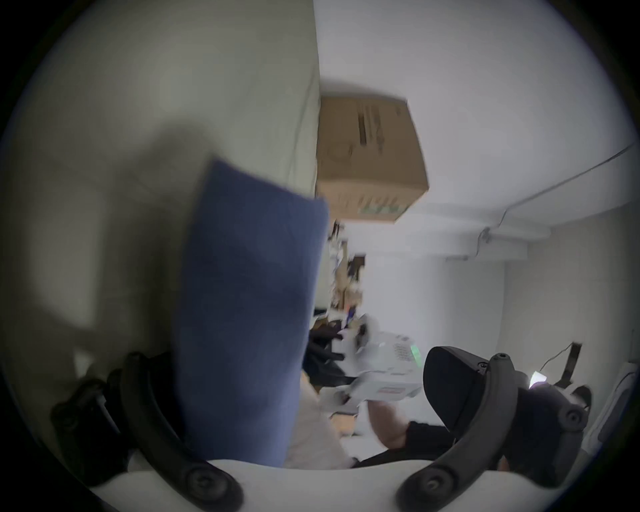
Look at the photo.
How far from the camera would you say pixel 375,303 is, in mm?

In this image, the depth of pixel 375,303 is roughly 3265 mm.

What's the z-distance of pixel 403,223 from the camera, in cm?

The range from the camera to pixel 403,223 is 279.3 cm.

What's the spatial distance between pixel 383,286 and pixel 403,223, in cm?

Pixel 383,286 and pixel 403,223 are 119.0 cm apart.

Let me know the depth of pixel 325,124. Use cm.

In this image, the depth of pixel 325,124 is roughly 74.5 cm.

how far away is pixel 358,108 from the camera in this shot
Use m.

From where the picture was taken, pixel 358,108 is about 0.763 m away.

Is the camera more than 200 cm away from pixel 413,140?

no

